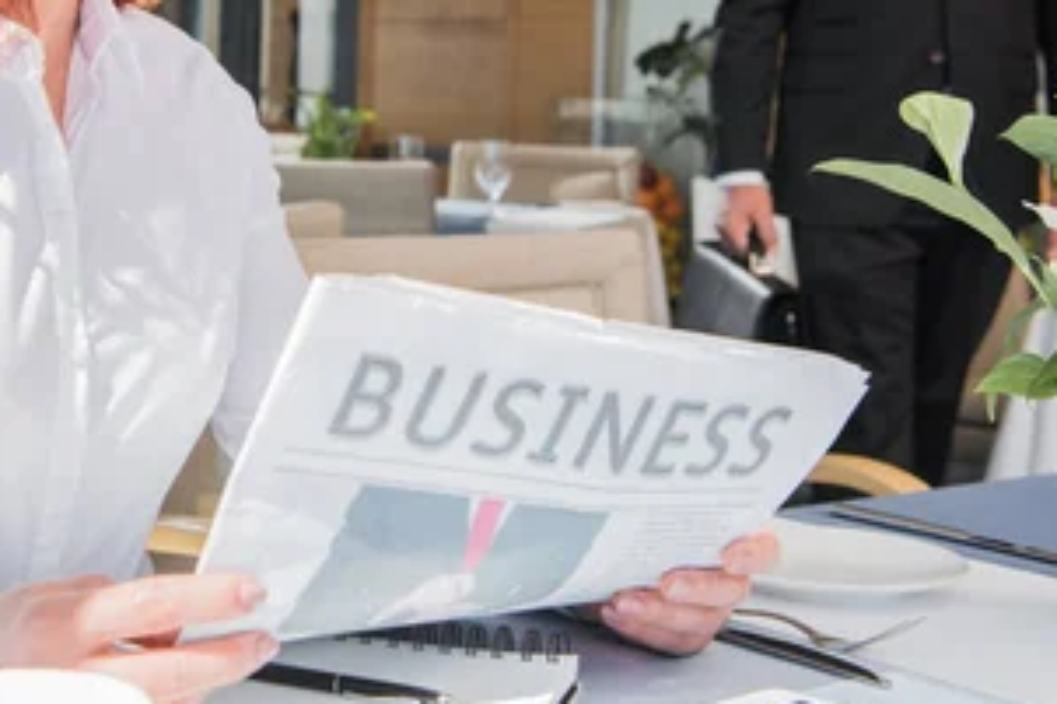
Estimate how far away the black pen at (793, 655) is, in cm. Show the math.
Opposite edges: (720, 632), (885, 679)
True size across the view ~ 8.2 cm
Size in the image = sqrt((885 - 720)**2 + (679 - 632)**2) = 172 px
Focal length ~ 1980 px
Distance from the camera = focal length * true size / size in the image = 1980 * 8.2 / 172 = 94.4 cm
